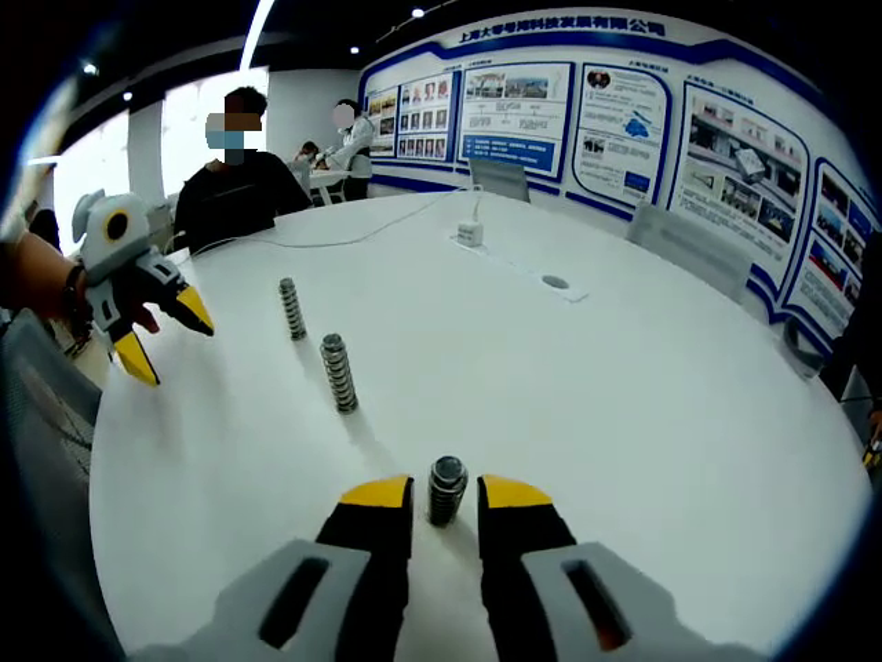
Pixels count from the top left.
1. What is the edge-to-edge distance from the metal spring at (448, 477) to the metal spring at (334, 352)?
0.09 meters.
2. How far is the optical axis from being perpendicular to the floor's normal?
35°.
